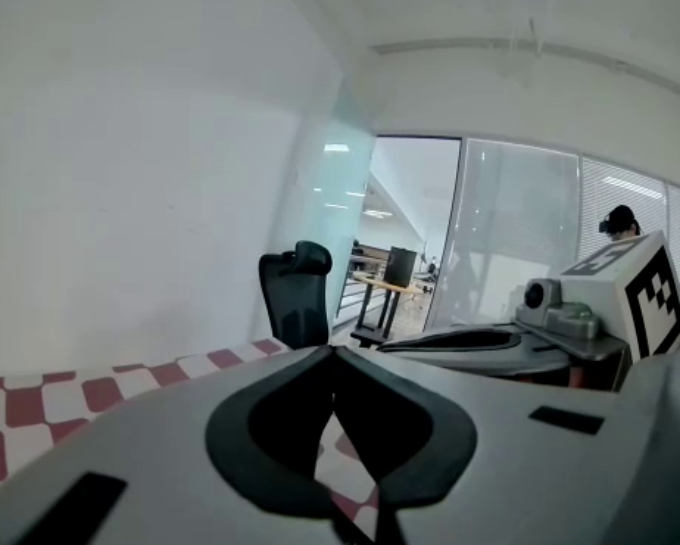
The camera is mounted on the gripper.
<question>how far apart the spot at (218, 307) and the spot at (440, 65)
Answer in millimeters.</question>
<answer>They're about 2811 millimeters apart.</answer>
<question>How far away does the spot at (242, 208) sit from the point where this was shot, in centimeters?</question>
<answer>The depth is 106.4 centimeters.</answer>
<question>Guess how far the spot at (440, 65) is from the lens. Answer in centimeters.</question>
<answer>Estimated at 154.4 centimeters.</answer>
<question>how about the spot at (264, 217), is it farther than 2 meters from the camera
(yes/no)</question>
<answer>no</answer>
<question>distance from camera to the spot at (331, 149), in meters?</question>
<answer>Around 1.543 meters.</answer>
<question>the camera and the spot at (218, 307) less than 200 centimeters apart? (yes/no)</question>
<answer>yes</answer>
